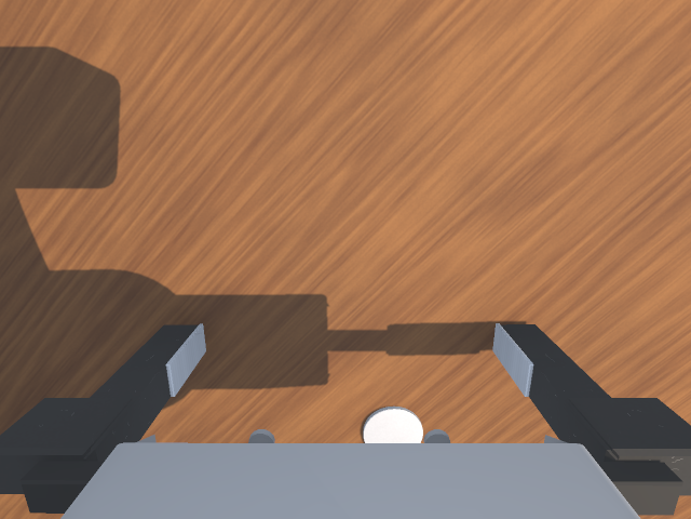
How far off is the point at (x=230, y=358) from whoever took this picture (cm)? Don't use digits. fifteen centimetres
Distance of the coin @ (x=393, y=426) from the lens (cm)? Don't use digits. sixteen centimetres
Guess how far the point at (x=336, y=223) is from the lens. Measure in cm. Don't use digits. thirteen centimetres
